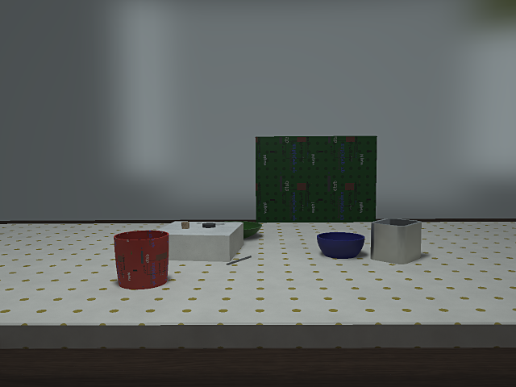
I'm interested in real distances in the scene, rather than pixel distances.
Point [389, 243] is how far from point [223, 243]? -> 27.8 centimetres
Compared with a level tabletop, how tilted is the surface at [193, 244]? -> 90°
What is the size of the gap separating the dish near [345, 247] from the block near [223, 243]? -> 14.6 centimetres
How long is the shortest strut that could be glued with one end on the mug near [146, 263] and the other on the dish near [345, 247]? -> 27.5 centimetres
